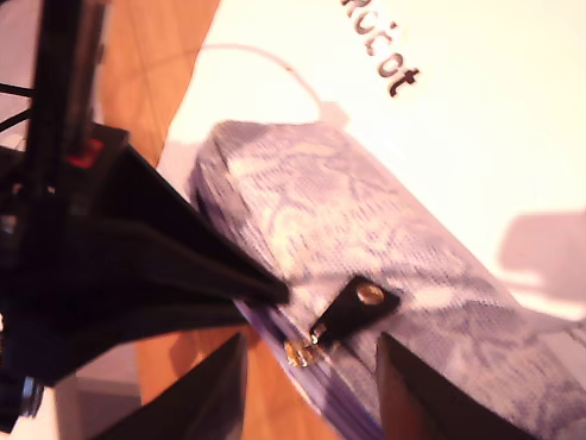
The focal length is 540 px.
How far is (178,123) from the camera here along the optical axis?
0.383 metres

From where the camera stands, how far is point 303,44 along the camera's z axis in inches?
13.55

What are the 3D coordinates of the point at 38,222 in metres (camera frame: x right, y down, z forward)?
(-0.076, 0.001, 0.164)

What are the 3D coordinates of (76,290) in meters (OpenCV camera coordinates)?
(-0.070, 0.023, 0.175)

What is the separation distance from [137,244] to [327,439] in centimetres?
15.1

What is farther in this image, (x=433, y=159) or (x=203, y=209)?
(x=433, y=159)

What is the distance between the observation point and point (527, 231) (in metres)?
0.243

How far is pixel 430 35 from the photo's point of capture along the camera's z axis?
29.7cm

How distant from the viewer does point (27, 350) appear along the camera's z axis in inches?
7.15

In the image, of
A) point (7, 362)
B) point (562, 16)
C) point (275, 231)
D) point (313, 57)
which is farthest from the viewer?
point (313, 57)

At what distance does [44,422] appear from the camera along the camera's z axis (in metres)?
0.369

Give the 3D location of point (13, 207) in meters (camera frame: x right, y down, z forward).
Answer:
(-0.084, -0.004, 0.165)

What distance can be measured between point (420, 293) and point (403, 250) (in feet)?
0.070

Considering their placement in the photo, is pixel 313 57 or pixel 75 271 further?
pixel 313 57

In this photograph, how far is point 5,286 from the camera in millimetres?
172

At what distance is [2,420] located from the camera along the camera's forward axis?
0.215 m

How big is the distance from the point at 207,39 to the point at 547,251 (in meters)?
0.274

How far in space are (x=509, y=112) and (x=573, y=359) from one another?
119mm

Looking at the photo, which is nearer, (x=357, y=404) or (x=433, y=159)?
(x=357, y=404)

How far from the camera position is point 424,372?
0.349ft

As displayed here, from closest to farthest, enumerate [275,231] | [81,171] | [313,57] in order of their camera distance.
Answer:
[81,171] → [275,231] → [313,57]

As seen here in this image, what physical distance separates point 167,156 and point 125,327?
20.9 cm

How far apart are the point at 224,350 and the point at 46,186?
0.082 m
